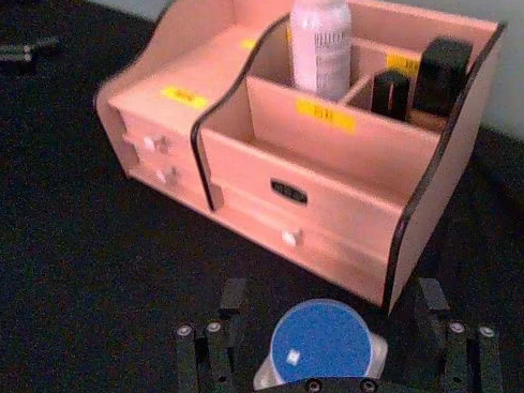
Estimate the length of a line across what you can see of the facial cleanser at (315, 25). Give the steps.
Physical span ≈ 4.2 cm
Endpoints: (290, 25), (350, 25)
Span in pixels = 350 − 290 = 60 px
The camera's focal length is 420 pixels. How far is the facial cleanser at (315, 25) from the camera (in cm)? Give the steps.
Distance from the camera = focal length × physical span ÷ span in pixels = 420 × 4.2 ÷ 60 = 29.4 cm
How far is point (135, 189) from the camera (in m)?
0.394
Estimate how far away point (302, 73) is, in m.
0.317
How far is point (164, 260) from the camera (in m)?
0.333
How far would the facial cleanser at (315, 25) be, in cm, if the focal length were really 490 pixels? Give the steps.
Distance from the camera = focal length × physical span ÷ span in pixels = 490 × 4.2 ÷ 60 = 34.3 cm
